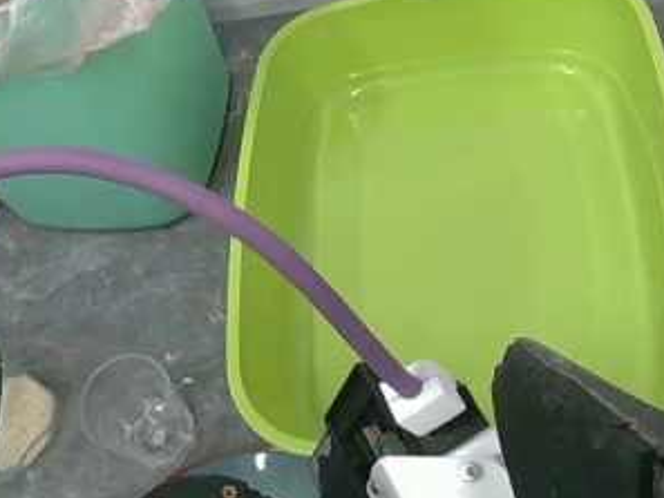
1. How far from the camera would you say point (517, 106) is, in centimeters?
67.6 cm from the camera.
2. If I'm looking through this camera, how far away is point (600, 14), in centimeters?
Close to 63.3 cm.
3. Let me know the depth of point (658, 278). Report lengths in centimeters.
It's 56.9 cm away.
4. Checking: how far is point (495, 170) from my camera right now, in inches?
The depth is 25.7 in.
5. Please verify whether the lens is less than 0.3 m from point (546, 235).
no
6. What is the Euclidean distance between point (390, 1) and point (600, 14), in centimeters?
About 14.8 cm apart.
